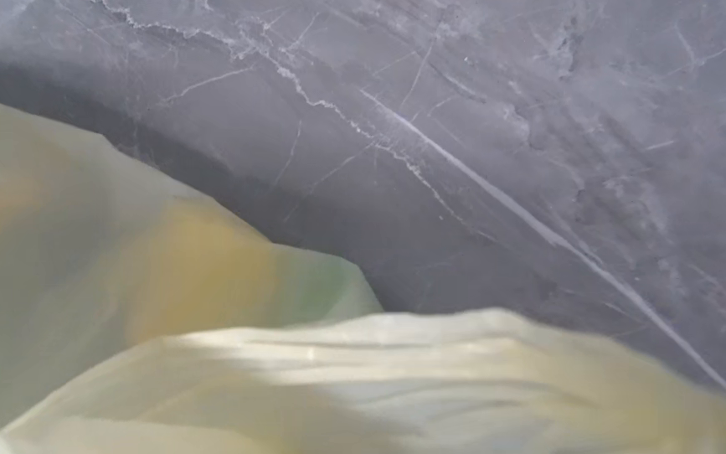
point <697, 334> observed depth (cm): 26
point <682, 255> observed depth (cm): 28
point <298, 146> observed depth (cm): 30
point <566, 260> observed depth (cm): 28
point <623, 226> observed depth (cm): 28
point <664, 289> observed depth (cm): 27
